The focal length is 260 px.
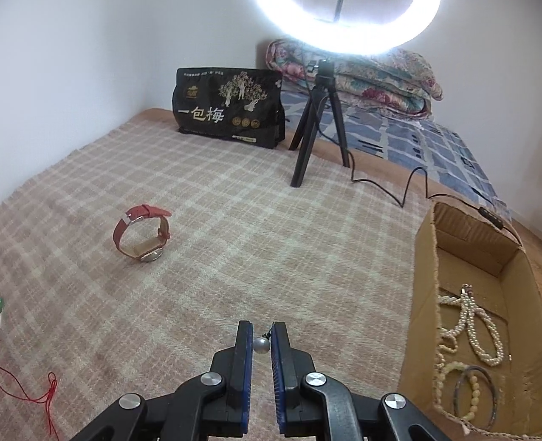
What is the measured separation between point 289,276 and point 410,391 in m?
0.153

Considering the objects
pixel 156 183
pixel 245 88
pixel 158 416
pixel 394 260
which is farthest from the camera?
pixel 245 88

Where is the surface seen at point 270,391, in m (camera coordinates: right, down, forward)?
(0.001, 0.123, 0.160)

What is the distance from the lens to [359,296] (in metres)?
0.235

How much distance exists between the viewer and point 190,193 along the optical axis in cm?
34.5

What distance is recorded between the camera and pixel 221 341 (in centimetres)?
19.0

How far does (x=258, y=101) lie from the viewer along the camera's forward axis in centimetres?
45.1

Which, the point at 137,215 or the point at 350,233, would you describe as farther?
the point at 350,233

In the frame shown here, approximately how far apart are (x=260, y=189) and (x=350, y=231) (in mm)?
137

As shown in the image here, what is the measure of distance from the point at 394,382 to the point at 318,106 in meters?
0.362

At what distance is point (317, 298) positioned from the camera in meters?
0.230

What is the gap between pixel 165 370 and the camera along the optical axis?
16.3cm

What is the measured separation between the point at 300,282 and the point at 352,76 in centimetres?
102.8

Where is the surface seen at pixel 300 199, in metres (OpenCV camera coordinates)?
(0.039, -0.029, 0.355)

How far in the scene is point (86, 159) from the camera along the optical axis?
42.4cm

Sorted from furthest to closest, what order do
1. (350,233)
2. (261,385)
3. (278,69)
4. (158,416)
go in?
(278,69) → (350,233) → (261,385) → (158,416)

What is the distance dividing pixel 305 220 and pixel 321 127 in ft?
1.470

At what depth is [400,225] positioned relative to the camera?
0.339 meters

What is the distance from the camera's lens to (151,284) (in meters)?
0.225

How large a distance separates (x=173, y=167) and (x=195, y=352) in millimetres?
312

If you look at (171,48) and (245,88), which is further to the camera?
(171,48)

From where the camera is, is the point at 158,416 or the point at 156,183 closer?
the point at 158,416

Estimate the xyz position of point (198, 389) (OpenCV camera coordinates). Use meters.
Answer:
(-0.022, 0.051, 0.065)
